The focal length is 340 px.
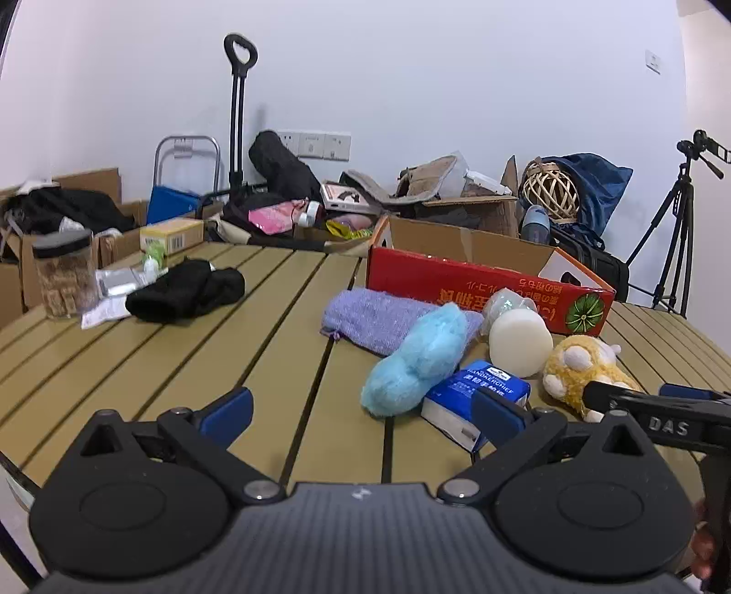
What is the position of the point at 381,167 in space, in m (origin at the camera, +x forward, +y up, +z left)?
(1.081, 0.463, -0.060)

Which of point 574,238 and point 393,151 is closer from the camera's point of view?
point 574,238

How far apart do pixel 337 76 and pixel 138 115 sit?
0.842m

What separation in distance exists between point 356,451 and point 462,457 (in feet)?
0.237

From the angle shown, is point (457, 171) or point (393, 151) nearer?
point (457, 171)

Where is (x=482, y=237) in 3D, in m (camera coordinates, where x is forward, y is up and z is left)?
(0.589, 0.124, -0.216)

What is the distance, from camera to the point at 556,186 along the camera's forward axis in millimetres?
890

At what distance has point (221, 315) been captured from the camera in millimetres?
356

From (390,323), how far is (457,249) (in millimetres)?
341

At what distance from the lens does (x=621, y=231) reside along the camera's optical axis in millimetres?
1064

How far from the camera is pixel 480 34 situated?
33.17 inches

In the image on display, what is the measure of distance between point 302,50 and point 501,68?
26.99 inches

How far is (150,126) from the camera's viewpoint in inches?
40.88

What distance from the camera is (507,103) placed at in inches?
36.97

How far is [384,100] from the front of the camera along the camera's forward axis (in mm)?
985

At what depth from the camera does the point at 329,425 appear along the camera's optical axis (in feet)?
0.752

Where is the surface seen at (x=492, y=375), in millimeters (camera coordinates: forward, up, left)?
(252, -55, -101)

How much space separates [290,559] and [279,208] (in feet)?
2.736

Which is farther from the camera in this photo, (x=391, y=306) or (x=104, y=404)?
(x=391, y=306)

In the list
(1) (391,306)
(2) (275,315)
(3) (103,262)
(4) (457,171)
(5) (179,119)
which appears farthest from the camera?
(5) (179,119)

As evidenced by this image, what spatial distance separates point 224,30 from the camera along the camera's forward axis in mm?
882

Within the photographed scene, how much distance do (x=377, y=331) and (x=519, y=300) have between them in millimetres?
154

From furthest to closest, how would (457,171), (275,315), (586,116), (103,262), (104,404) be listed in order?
(586,116), (457,171), (103,262), (275,315), (104,404)
